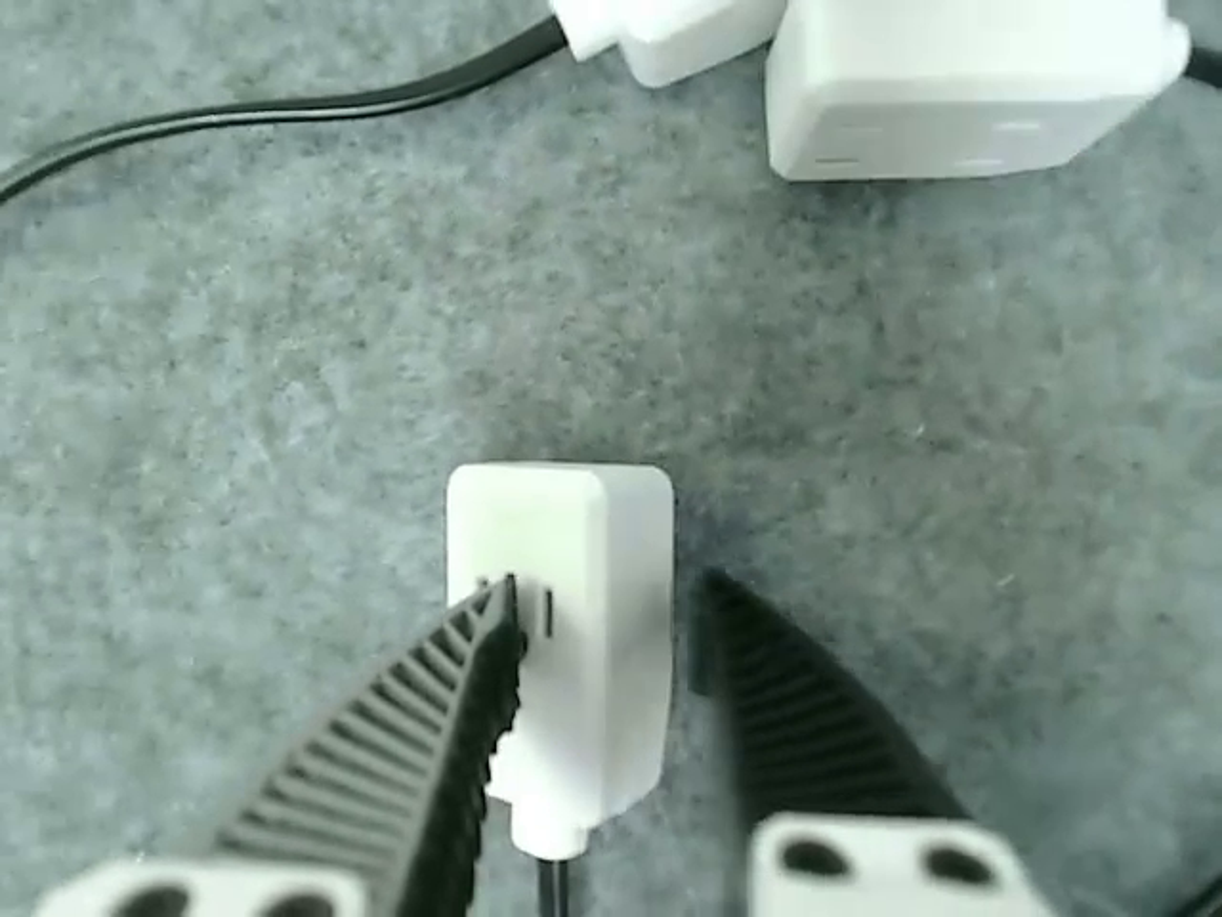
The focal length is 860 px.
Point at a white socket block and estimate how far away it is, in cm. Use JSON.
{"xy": [583, 533], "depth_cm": 12.0}
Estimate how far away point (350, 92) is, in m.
0.145
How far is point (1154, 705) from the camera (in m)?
0.141
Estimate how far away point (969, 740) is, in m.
0.142
